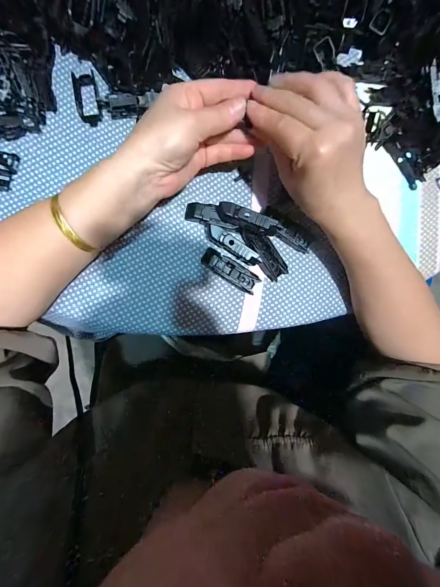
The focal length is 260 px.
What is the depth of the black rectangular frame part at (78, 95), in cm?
26.8
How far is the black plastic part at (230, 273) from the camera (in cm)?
28.3
